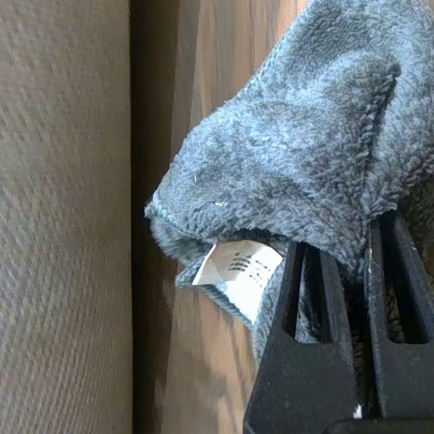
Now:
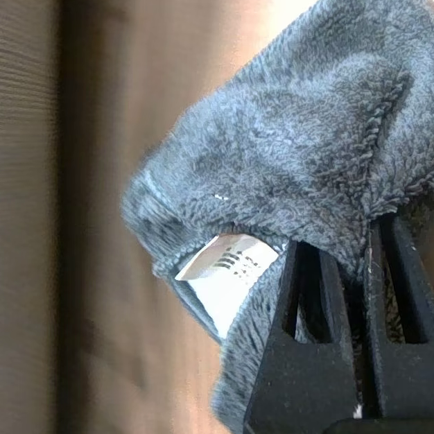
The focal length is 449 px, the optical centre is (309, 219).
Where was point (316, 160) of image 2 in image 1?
moved
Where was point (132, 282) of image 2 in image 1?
hidden
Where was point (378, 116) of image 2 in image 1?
moved
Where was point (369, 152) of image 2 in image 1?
moved
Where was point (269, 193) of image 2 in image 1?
moved
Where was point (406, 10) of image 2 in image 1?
moved
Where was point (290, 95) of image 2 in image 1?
moved
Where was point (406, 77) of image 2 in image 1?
moved
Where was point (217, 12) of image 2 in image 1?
out of view
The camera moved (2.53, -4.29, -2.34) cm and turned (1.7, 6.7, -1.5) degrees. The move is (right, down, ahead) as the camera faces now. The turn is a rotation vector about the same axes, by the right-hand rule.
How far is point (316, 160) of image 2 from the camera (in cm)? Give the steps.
Match in image 1: it moved, so can't triangulate
Depth ≈ 10.7 cm
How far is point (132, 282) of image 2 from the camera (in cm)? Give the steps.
Match in image 1: hidden, so can't triangulate
Depth ≈ 23.0 cm
